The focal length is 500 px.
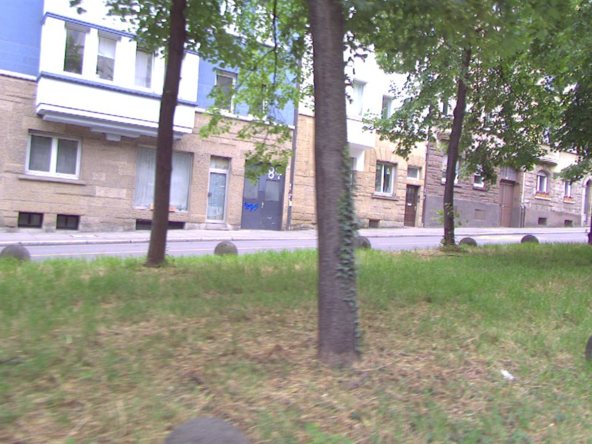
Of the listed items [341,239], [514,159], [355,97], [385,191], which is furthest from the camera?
[385,191]

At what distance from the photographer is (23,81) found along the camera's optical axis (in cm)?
1543

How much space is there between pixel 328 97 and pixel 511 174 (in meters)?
31.2

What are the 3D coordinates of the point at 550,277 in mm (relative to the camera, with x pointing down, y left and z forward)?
(832, -3995, 8353)

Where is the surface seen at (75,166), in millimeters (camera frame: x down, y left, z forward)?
(-1864, 7745, 16782)

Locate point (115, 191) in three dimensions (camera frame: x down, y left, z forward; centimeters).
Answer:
(-105, 653, 1742)

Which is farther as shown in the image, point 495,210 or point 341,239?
point 495,210

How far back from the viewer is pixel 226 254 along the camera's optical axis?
9.01 m

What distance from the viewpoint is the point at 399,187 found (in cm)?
2601

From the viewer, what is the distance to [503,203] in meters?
32.2

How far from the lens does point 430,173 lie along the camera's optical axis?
2737 cm

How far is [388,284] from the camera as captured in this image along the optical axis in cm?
665

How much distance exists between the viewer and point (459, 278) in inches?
280

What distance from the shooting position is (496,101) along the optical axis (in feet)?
40.4

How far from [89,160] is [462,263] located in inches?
514

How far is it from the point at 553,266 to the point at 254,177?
5515 mm

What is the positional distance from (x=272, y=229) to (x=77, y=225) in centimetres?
748

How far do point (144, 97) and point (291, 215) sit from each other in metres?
8.31

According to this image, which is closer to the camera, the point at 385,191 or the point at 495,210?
the point at 385,191

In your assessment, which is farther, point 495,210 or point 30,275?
point 495,210

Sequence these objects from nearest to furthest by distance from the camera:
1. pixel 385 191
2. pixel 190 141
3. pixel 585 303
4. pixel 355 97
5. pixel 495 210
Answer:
1. pixel 585 303
2. pixel 190 141
3. pixel 355 97
4. pixel 385 191
5. pixel 495 210

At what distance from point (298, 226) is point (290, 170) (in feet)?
7.94

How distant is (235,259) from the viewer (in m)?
8.62
